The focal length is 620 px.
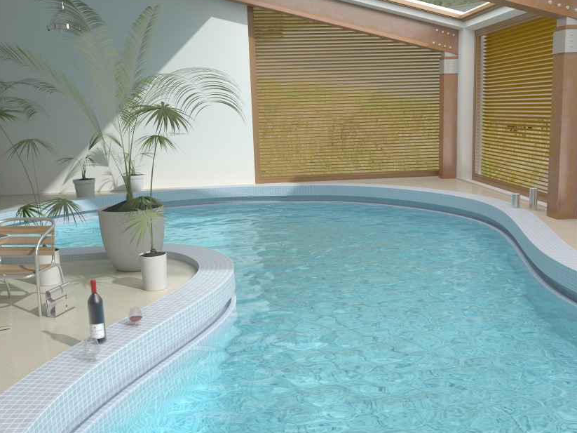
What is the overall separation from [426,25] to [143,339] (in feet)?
33.8

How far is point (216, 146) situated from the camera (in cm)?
1312

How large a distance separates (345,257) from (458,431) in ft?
14.0

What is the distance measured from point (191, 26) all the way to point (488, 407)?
10683 millimetres

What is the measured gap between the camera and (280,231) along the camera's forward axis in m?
9.52

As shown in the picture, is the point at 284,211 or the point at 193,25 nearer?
the point at 284,211

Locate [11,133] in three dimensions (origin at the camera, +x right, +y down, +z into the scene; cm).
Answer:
(-560, -167, 1280)

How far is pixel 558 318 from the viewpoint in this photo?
5.29 m

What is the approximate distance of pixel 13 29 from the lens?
12469 mm

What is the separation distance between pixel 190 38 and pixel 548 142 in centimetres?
1004

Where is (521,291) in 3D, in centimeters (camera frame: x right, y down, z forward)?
(232, 75, 609)

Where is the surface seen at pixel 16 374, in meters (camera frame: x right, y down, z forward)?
(-1.73, 1.00, 3.99)

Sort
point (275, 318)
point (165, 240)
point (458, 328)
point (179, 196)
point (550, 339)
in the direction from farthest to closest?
point (179, 196) → point (165, 240) → point (275, 318) → point (458, 328) → point (550, 339)

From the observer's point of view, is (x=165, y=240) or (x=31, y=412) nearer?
(x=31, y=412)

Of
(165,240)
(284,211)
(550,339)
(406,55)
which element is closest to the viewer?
(550,339)

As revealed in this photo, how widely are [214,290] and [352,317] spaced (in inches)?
49.1

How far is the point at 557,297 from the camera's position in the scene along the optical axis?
19.2 feet

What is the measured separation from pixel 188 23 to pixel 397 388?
405 inches

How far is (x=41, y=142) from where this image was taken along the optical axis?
18.8ft

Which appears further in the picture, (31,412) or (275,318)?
(275,318)

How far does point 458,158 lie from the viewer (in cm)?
1304

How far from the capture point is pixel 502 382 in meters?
4.13

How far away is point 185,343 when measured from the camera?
201 inches
